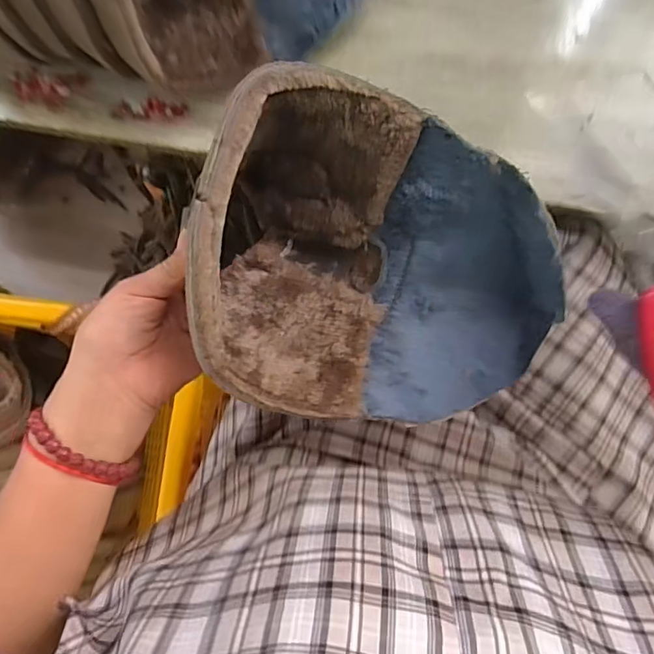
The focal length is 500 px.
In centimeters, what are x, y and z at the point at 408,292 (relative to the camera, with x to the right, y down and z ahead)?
(4.8, -2.1, 29.8)

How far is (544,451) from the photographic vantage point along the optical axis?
0.387 m

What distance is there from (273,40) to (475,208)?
0.781 feet

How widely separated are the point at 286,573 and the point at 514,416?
0.895 ft

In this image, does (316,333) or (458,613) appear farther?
(316,333)

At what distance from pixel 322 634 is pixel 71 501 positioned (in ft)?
0.638

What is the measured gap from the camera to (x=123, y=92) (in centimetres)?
43.4

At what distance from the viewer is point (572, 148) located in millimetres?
384

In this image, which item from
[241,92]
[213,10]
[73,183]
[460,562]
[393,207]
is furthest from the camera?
[73,183]

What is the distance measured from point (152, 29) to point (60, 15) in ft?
0.212

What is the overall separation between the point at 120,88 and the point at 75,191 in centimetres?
70.2

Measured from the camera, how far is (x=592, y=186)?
14.92 inches

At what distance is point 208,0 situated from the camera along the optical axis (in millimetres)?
381

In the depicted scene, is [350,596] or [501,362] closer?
[350,596]

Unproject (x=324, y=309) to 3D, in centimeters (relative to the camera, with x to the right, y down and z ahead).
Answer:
(-0.2, -1.0, 29.9)

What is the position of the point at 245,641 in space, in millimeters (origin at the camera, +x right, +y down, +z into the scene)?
(-27, 106, 168)

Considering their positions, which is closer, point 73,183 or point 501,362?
point 501,362

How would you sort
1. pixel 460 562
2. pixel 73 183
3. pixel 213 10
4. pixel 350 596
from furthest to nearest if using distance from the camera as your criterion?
pixel 73 183, pixel 213 10, pixel 460 562, pixel 350 596

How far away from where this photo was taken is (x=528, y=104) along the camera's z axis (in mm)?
391

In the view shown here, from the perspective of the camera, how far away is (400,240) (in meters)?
0.293

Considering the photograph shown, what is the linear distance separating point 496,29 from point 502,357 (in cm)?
27.5

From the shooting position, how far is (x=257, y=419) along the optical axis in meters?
0.381

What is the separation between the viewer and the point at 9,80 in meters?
0.449
